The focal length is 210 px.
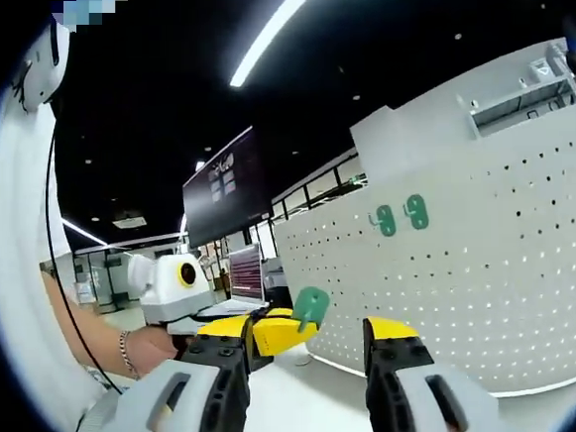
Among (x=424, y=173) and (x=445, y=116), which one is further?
(x=445, y=116)

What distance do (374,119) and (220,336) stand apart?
320.4 cm

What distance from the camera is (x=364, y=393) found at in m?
0.27

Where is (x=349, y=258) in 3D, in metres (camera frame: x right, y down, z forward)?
(0.103, 0.071, 0.338)

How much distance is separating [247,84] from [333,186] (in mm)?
2646

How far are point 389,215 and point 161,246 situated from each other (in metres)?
6.36

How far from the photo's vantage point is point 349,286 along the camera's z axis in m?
0.34

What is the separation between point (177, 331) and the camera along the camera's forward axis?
143 mm

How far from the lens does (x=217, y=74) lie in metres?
1.78

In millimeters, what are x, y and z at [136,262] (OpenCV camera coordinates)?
(-156, 45, 169)

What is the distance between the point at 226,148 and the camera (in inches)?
31.97

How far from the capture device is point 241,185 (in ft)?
2.48

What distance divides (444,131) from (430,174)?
2619mm

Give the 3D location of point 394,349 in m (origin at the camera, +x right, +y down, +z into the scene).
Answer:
(0.037, 0.048, 0.057)

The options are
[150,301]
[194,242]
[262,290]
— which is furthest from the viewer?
[194,242]

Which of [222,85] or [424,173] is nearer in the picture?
[424,173]

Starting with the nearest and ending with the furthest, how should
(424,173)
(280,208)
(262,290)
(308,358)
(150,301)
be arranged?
(150,301)
(424,173)
(308,358)
(262,290)
(280,208)

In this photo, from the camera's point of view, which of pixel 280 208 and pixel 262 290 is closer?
pixel 262 290

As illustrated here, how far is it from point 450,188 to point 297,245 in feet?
1.09

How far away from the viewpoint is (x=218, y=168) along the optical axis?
84.8 cm

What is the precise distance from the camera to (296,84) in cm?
225.6

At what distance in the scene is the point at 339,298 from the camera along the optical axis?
1.206 feet

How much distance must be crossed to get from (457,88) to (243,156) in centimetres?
275.6
